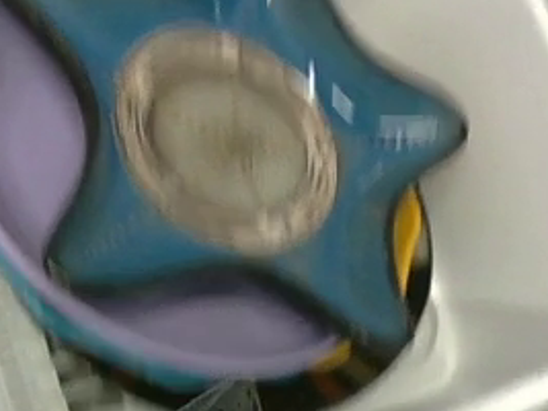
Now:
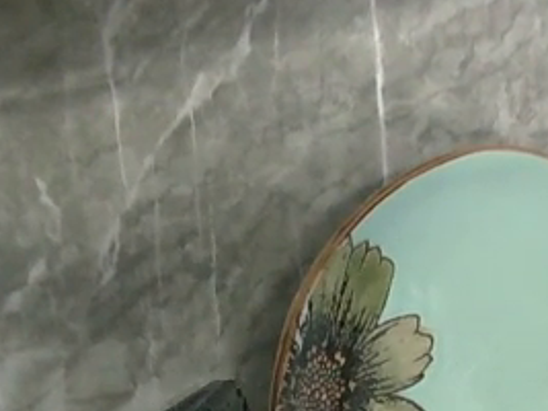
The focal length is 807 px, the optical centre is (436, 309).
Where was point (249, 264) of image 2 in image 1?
out of view
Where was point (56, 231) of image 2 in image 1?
out of view
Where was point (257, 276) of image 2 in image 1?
out of view
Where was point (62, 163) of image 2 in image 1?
out of view
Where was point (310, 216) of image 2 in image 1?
out of view
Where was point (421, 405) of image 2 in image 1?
out of view
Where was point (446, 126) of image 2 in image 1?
out of view
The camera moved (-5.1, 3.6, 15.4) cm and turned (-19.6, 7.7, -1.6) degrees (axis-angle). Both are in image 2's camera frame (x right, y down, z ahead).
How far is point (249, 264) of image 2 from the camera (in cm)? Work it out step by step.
In image 1: out of view, so can't triangulate
Depth by eye ≈ 28.6 cm
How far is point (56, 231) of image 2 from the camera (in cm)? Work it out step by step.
In image 1: out of view, so can't triangulate
Depth by eye ≈ 24.5 cm
